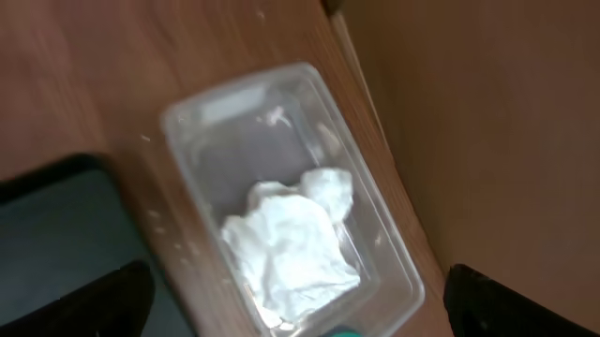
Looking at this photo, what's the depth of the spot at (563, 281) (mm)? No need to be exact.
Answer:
320 millimetres
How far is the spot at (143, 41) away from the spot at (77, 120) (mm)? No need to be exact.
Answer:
134 millimetres
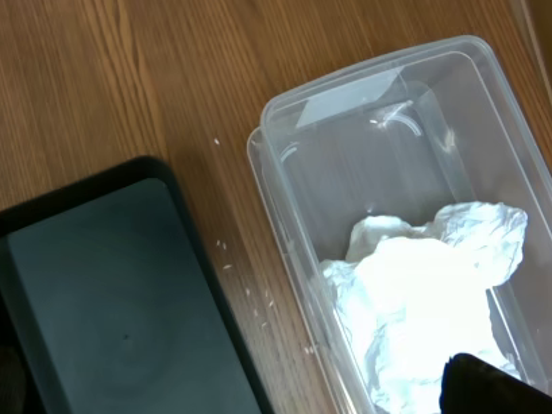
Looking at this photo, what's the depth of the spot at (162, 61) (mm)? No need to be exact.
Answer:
413 millimetres
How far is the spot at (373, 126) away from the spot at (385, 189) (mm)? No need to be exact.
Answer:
62 millimetres
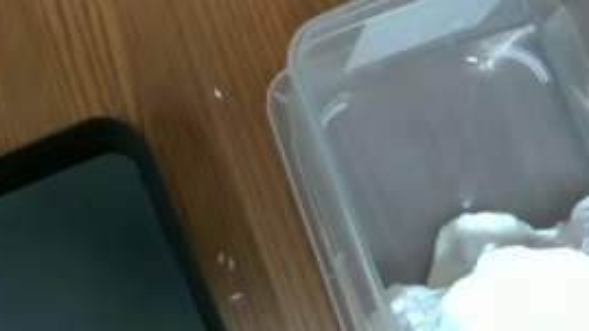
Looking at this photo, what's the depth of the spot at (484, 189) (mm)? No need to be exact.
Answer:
419 millimetres
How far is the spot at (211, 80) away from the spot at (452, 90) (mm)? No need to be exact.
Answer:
141 millimetres
